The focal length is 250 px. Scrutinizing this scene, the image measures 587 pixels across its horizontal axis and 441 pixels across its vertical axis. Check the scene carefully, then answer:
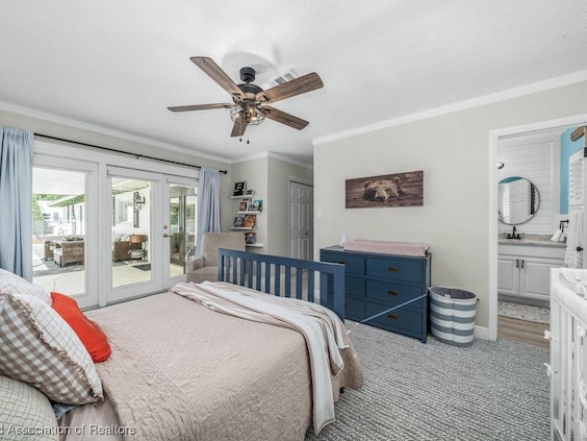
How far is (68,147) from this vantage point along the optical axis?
2.91 meters

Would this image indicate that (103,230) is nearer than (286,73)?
No

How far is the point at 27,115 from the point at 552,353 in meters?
4.81

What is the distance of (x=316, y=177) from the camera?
3826mm

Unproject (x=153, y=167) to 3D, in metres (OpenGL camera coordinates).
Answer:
(-2.19, 0.83, -3.74)

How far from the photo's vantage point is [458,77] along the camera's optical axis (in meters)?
2.29

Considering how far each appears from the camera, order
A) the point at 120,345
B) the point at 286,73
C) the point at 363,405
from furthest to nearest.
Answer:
the point at 286,73 → the point at 363,405 → the point at 120,345

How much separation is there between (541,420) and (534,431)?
12 cm

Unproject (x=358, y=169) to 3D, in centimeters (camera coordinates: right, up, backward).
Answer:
(87, 70, -347)

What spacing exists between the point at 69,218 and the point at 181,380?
3.34 meters

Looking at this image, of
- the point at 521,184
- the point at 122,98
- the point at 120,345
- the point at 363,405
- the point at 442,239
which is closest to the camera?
the point at 120,345

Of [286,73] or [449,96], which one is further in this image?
[449,96]

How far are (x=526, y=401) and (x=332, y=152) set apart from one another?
3.08 meters

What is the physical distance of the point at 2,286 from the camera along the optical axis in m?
1.03

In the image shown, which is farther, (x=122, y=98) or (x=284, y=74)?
(x=122, y=98)

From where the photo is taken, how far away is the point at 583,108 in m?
2.28

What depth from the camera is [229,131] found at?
11.6 feet

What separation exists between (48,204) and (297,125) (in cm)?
321

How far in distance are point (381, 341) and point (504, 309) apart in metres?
2.06

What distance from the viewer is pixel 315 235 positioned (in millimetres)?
3867

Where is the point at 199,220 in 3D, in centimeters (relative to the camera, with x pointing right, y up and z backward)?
(-169, 0, -434)

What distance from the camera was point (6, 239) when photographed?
2419 millimetres

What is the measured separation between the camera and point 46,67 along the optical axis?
1.91 meters
